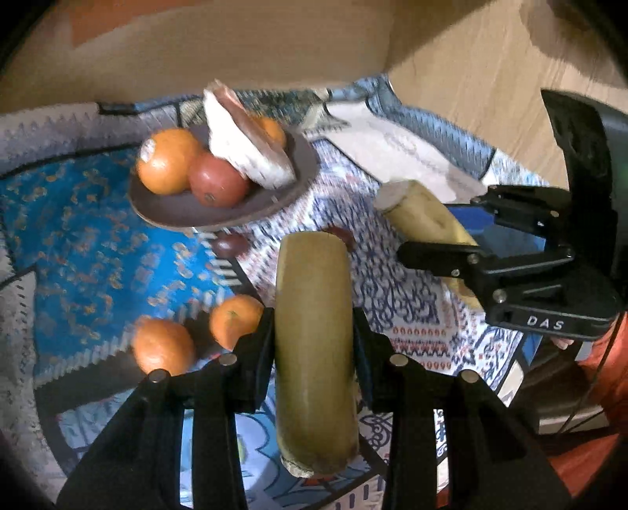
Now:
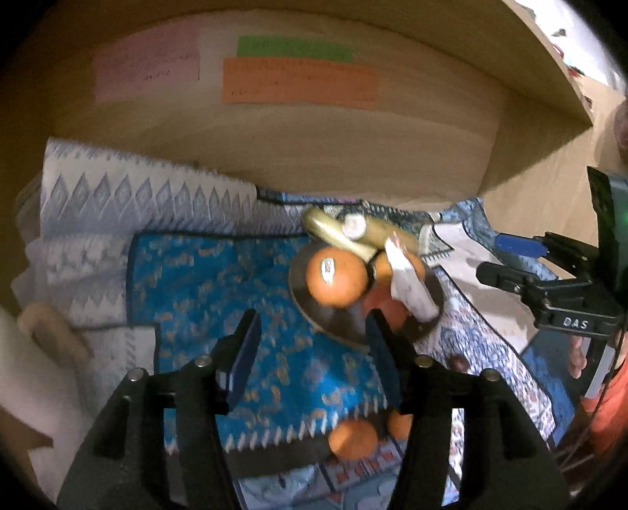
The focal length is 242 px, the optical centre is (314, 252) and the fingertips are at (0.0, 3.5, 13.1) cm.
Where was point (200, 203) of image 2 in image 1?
[35, 133]
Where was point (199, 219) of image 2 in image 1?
[38, 148]
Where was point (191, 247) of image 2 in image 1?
[39, 177]
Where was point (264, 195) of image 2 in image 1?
[109, 109]
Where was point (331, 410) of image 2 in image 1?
[154, 313]
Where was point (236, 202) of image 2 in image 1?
[73, 121]
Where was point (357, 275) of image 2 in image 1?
[179, 147]
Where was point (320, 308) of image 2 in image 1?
[159, 200]
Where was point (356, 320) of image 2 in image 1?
[191, 203]
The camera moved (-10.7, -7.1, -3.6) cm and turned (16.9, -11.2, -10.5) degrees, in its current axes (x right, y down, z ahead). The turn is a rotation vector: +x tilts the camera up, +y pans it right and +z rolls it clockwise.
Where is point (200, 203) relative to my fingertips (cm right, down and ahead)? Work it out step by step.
Match in image 1: (35, 133)
Lens distortion: too large to triangulate
Depth ≈ 18.9 cm
Right of the camera ≈ -9.8 cm
Down from the camera ≈ -4.3 cm
From the fingertips = (right, down, depth) − fingertips = (-9.8, -4.3, 18.9) − (0.0, 3.5, 13.1) = (-9.8, -7.8, 5.8) cm
If I closed now, would that point be between the fingertips? no
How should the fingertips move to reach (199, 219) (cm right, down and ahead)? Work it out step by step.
Match in image 1: (38, 148)
Lens distortion: too large to triangulate
Depth ≈ 19.7 cm
Right of the camera ≈ -10.2 cm
Down from the camera ≈ -2.9 cm
From the fingertips = (right, down, depth) − fingertips = (-10.2, -2.9, 19.7) − (0.0, 3.5, 13.1) = (-10.2, -6.4, 6.6) cm
If I closed now, would that point be between the fingertips? no
